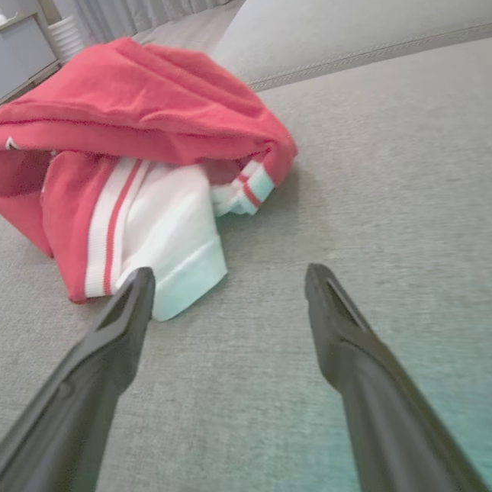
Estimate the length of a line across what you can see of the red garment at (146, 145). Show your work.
Actual span: about 15.3 cm
Edges: (21, 231), (241, 81)
Span in the image = sqrt((241 - 21)^2 + (231 - 81)^2) = 266 px
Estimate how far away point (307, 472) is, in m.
0.11
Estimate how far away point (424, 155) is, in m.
0.19
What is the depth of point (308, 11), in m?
0.58
